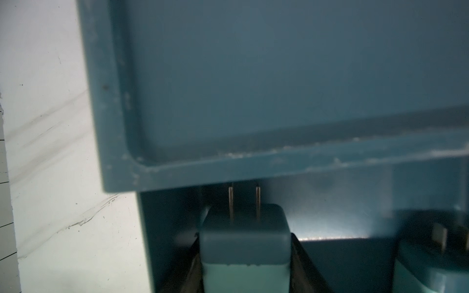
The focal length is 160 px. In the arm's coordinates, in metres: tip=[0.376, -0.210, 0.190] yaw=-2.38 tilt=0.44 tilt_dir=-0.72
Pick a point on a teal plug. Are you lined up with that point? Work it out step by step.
Teal plug: pixel (243, 228)
Going straight down, the gripper lands at: (241, 239)
Error right in the image ≈ 0.002 m
Error up in the image ≈ 0.018 m
Image right, in the arm's axes = (cos(yaw), sin(yaw)) = (cos(-2.38), sin(-2.38)) = (-0.724, -0.690)
Image up, in the arm's axes = (-sin(yaw), cos(yaw)) = (0.690, -0.724)
Move = error right · image right + error up · image up = 0.002 · (-0.724, -0.690) + 0.018 · (0.690, -0.724) = (0.011, -0.014) m
Target = tip + move = (0.376, -0.210) + (0.011, -0.014) = (0.387, -0.224) m
Distance to move = √(0.011² + (-0.014)²) = 0.018 m
Lined up (within 0.02 m)? 0.018 < 0.02, so yes
